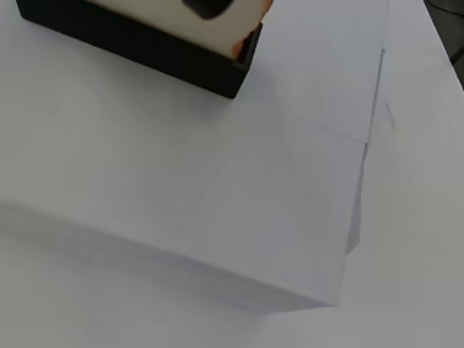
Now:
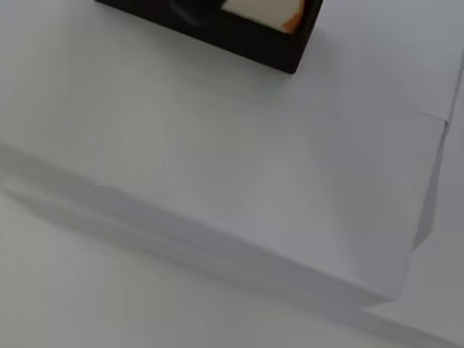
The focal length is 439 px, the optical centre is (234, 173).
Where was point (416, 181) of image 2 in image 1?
[237, 159]
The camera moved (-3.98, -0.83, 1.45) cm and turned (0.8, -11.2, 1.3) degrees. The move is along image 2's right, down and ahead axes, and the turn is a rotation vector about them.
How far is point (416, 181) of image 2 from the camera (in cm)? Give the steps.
Match in image 1: (237, 159)
Lens distortion: small
With the camera's turn undone = (237, 159) rotated by (-0.8, 11.2, -1.3) degrees = (324, 164)
Parallax in x = 324 - 416 = -92 px
Pixels from centre = 324 - 234 = 90 px
Depth = (focal length * move right - pixels from centre * move ahead) / parallax = (439 * (-3.98) - 90 * 1.45) / (-92) = (-1747.22 - 130.5) / (-92) = -1877.72 / (-92) = 20.4 cm
